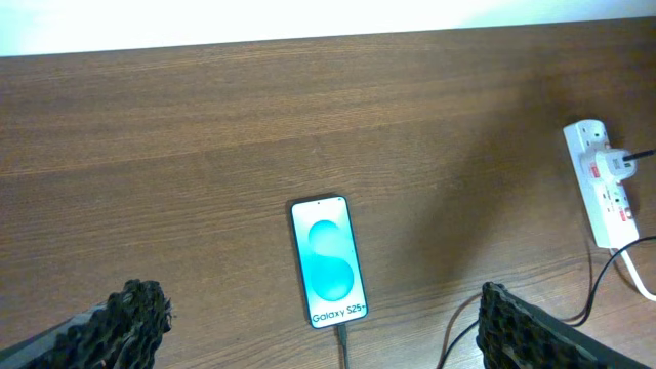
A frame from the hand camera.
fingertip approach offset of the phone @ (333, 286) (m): 0.250
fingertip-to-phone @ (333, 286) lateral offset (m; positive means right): +0.006
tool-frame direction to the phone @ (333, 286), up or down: down
